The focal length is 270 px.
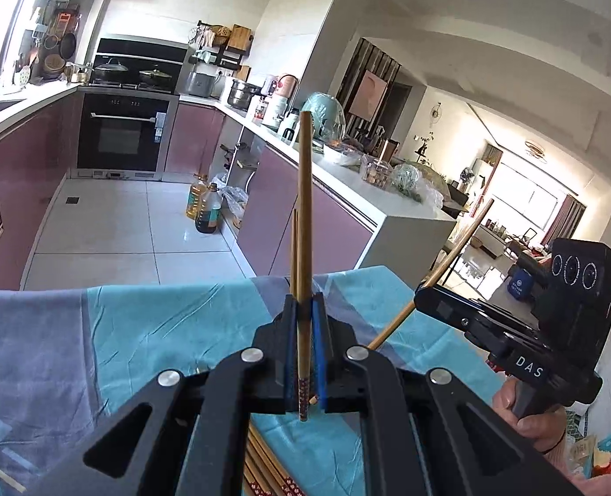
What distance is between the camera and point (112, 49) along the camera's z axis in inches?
54.20

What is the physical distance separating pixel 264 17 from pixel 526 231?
5811 mm

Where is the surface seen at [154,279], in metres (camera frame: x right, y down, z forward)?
(-0.780, 0.173, 1.245)

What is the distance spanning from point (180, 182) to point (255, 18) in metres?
1.86

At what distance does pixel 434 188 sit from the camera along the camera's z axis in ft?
3.65

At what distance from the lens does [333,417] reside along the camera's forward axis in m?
0.28

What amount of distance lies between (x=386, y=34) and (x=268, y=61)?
1617 millimetres

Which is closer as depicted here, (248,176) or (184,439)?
(184,439)

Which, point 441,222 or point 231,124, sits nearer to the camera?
point 441,222

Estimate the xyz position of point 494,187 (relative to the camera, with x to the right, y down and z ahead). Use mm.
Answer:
(4314, -1300, 4953)

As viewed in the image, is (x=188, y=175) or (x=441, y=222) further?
(x=188, y=175)

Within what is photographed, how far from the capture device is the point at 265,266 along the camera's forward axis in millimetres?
1332

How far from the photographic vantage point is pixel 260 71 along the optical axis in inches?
77.95

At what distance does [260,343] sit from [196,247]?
1.66 m

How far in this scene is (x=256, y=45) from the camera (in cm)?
204.2

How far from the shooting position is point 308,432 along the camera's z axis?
253 mm

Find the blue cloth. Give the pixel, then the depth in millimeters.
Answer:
[146,344], 263 millimeters

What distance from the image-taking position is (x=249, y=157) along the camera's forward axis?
1588 mm
